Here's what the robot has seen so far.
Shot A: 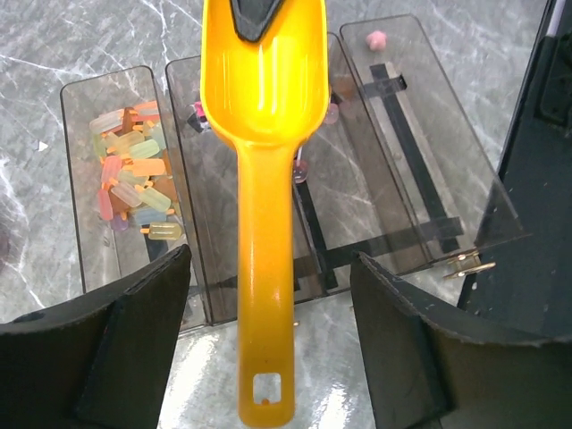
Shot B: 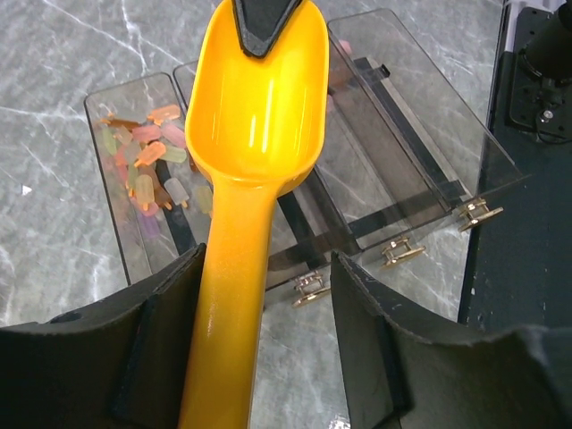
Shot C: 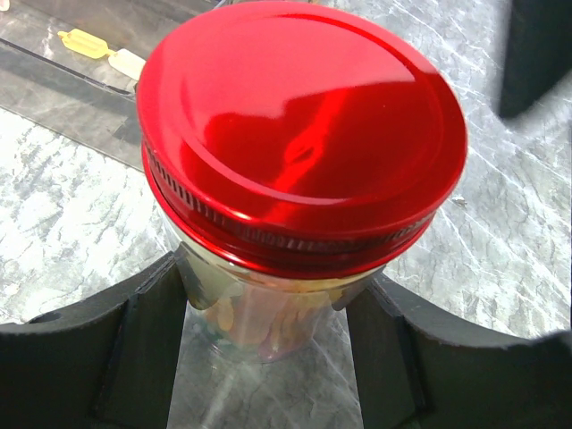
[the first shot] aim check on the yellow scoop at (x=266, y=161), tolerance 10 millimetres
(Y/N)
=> N.
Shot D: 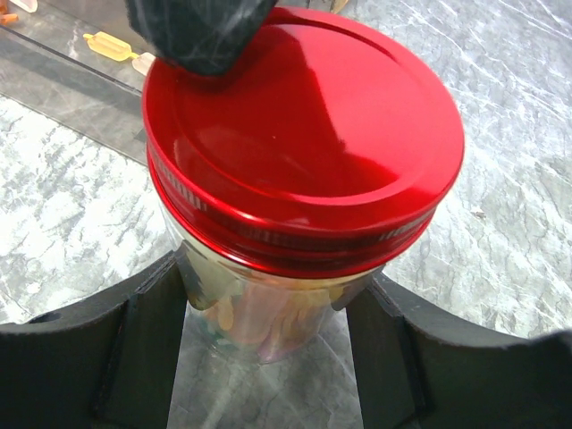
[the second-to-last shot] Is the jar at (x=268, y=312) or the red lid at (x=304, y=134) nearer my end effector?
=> The jar.
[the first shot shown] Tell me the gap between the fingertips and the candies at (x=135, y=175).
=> 219 millimetres.
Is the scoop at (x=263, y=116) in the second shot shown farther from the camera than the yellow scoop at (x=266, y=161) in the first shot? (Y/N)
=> Y.
